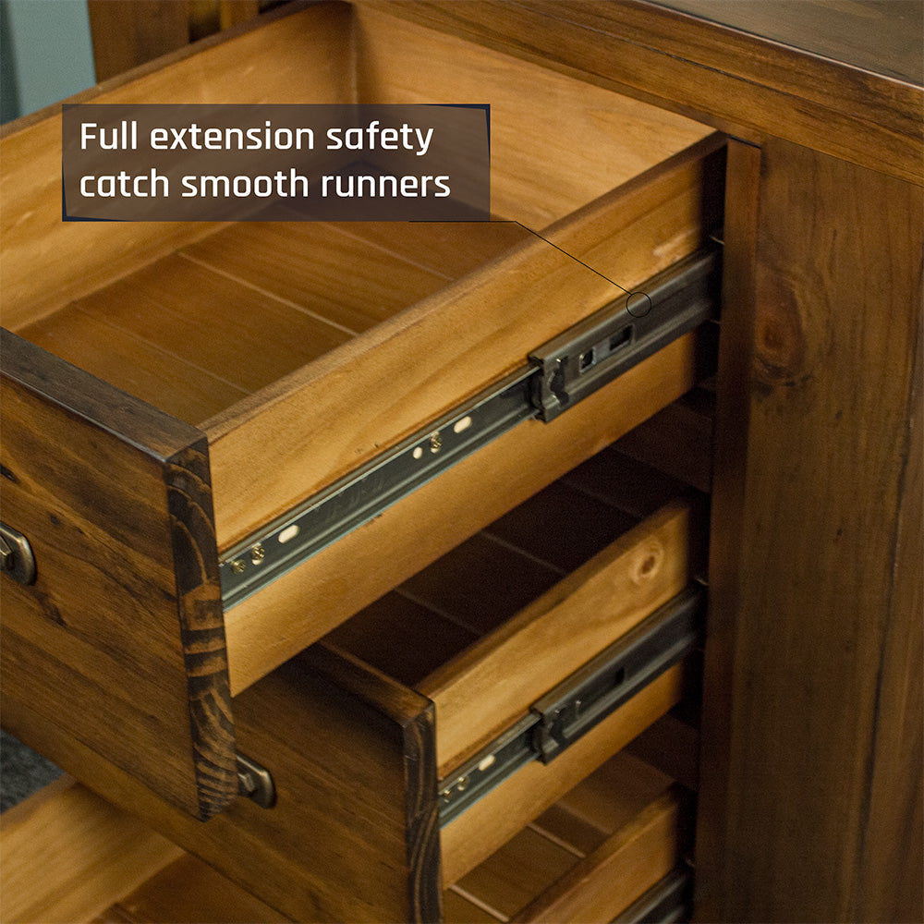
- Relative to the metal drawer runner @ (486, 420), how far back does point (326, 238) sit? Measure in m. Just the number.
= 0.29
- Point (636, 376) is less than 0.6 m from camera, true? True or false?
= False.
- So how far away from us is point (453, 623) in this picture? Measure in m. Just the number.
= 1.45
